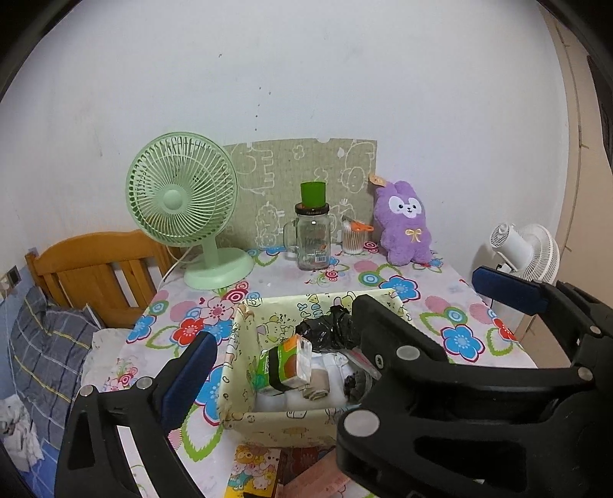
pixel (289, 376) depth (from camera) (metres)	0.224
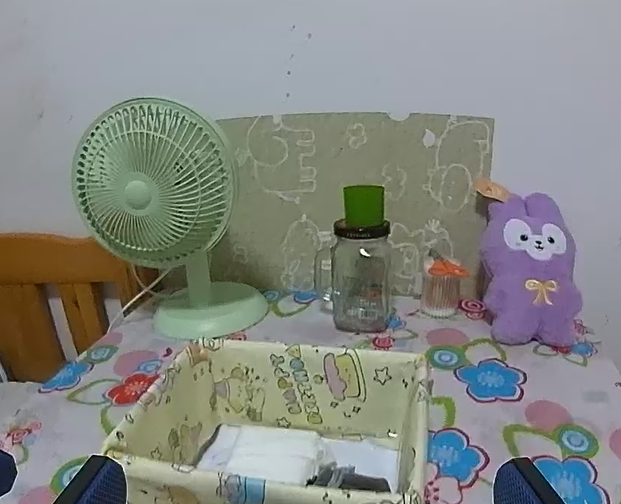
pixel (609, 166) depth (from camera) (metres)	0.581
